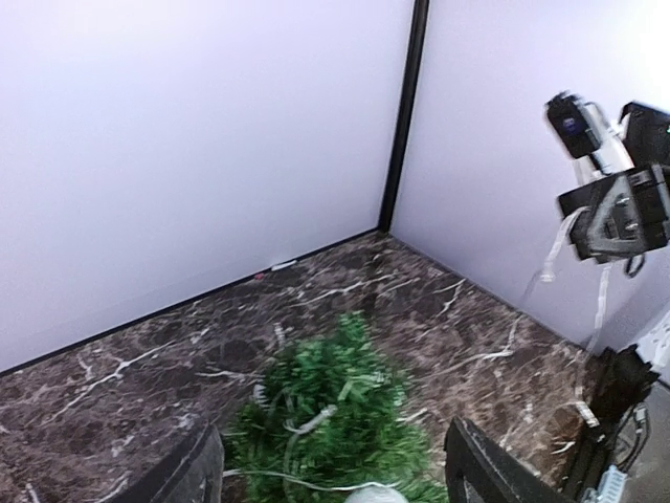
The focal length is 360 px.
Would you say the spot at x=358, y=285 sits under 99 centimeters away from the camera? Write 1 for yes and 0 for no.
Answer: 1
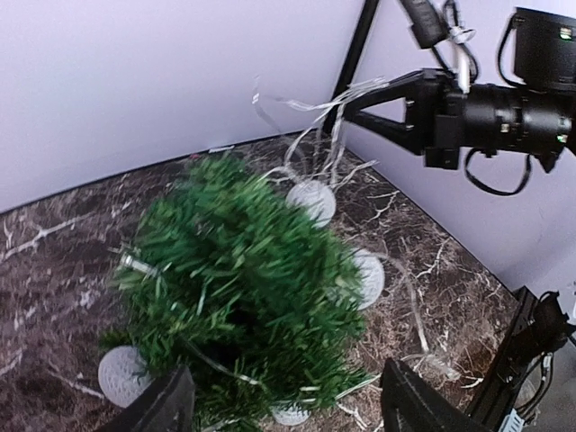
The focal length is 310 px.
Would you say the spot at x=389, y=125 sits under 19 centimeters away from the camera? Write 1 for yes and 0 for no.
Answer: 0
